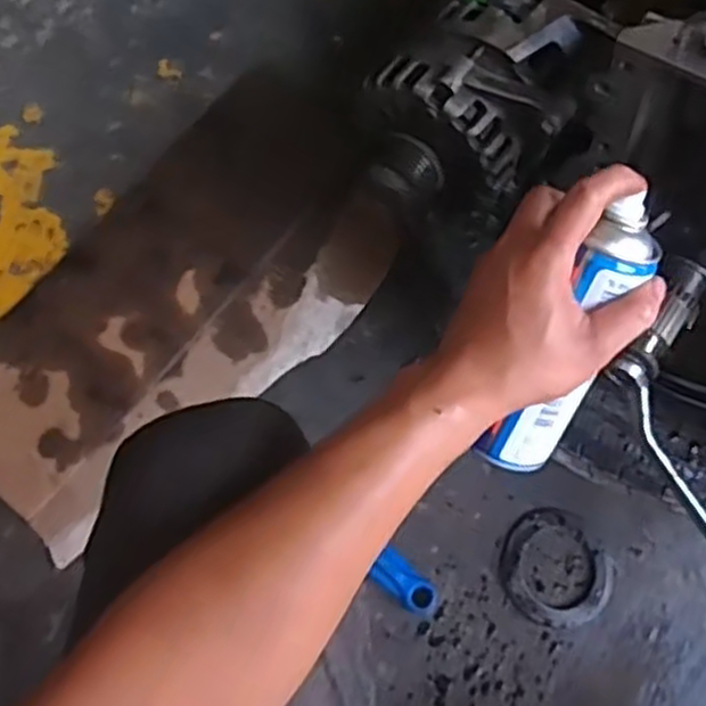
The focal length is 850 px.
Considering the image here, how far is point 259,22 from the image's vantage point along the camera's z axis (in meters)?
0.931

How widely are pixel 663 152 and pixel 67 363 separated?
56.9 cm

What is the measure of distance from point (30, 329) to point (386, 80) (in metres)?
0.468

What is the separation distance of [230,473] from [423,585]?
0.343 m

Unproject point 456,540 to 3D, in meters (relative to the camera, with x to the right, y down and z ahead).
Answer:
(0.094, 0.169, 0.779)

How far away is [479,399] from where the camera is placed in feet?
1.457

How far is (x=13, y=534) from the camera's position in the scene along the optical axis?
2.573 ft

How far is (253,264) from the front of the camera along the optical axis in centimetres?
84.6

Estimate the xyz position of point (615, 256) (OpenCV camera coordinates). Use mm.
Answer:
(146, -54, 464)

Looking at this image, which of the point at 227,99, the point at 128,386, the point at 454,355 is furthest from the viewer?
the point at 227,99

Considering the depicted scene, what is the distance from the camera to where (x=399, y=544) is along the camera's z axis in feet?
2.559

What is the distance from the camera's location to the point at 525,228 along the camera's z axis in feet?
1.525

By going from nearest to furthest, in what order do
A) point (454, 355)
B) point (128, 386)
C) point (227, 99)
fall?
point (454, 355)
point (128, 386)
point (227, 99)

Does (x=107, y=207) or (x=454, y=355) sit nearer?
(x=454, y=355)

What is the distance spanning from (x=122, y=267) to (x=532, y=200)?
502mm

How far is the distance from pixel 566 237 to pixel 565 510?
398 millimetres

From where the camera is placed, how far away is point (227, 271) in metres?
0.845

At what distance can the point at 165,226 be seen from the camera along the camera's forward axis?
86.7 centimetres

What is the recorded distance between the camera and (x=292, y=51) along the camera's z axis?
0.920 m

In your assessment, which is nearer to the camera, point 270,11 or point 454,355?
point 454,355

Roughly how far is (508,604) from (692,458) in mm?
215

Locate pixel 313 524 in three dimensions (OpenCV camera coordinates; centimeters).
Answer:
(-1.9, 8.2, 41.3)

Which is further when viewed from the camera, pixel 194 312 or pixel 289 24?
pixel 289 24
